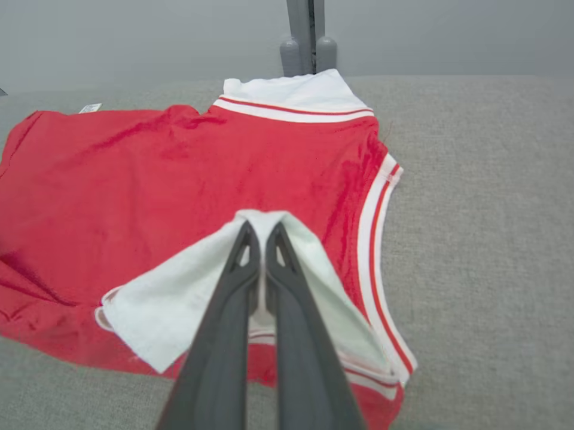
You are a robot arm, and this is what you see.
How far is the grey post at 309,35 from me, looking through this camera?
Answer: About 0.551 m
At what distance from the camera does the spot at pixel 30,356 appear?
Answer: About 0.206 m
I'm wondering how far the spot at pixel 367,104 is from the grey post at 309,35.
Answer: About 0.349 m
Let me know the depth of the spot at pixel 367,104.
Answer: About 0.292 m
